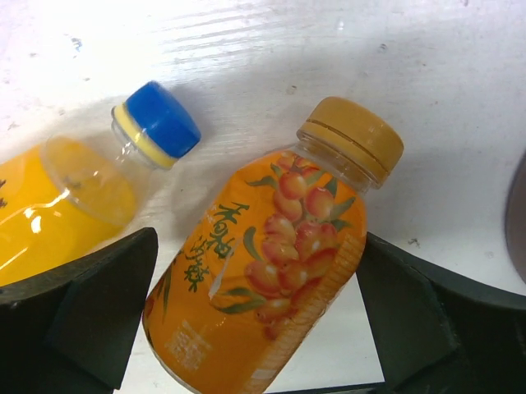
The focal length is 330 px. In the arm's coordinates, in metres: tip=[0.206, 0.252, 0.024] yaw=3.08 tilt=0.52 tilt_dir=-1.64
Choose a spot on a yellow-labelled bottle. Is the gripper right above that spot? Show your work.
Yellow-labelled bottle: pixel (74, 190)
Spot straight below the gripper: (254, 236)
Offset right in the image ≈ -0.066 m
Offset up in the image ≈ 0.030 m
Image right, in the arm's axes = (cos(yaw), sin(yaw)) = (cos(3.08), sin(3.08)) = (-0.998, 0.062)
Image up, in the arm's axes = (-sin(yaw), cos(yaw)) = (-0.062, -0.998)
Move = offset right × image right + offset up × image up = -0.066 × (-0.998, 0.062) + 0.030 × (-0.062, -0.998) = (0.064, -0.034) m
Goal = tip + move = (0.206, 0.252) + (0.064, -0.034) = (0.270, 0.218) m
Length of the move = √(0.064² + (-0.034)²) = 0.072 m
Lined up (within 0.02 m)? 0.072 ≥ 0.02, so no
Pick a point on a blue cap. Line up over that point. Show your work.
Blue cap: pixel (161, 118)
Spot straight below the gripper: (254, 236)
Offset right in the image ≈ -0.034 m
Offset up in the image ≈ 0.054 m
Image right, in the arm's axes = (cos(yaw), sin(yaw)) = (cos(3.08), sin(3.08)) = (-0.998, 0.062)
Image up, in the arm's axes = (-sin(yaw), cos(yaw)) = (-0.062, -0.998)
Move = offset right × image right + offset up × image up = -0.034 × (-0.998, 0.062) + 0.054 × (-0.062, -0.998) = (0.031, -0.056) m
Goal = tip + move = (0.206, 0.252) + (0.031, -0.056) = (0.237, 0.196) m
Length of the move = √(0.031² + (-0.056)²) = 0.064 m
Lined up already (within 0.02 m)? 0.064 ≥ 0.02, so no
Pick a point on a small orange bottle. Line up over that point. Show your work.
Small orange bottle: pixel (271, 254)
Spot straight below the gripper: (254, 236)
Offset right in the image ≈ 0.005 m
Offset up in the image ≈ 0.015 m, ignoring height (the point only appears below the landing spot because of the viewpoint)
Image right, in the arm's axes = (cos(yaw), sin(yaw)) = (cos(3.08), sin(3.08)) = (-0.998, 0.062)
Image up, in the arm's axes = (-sin(yaw), cos(yaw)) = (-0.062, -0.998)
Move = offset right × image right + offset up × image up = 0.005 × (-0.998, 0.062) + 0.015 × (-0.062, -0.998) = (-0.006, -0.015) m
Goal = tip + move = (0.206, 0.252) + (-0.006, -0.015) = (0.200, 0.237) m
Length of the move = √((-0.006)² + (-0.015)²) = 0.016 m
Lined up already (within 0.02 m)? 0.016 < 0.02, so yes
